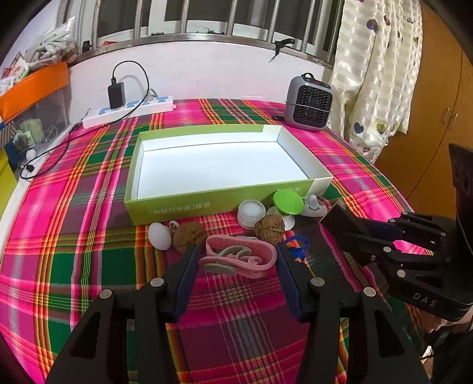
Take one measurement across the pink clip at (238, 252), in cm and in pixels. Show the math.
True size ≈ 2.5 cm
Edges: (235, 274), (241, 237)
Size in the image = √((241 - 235)² + (274 - 237)²) = 37 px
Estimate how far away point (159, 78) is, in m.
0.414
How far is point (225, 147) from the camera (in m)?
0.286
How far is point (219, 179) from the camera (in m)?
0.230
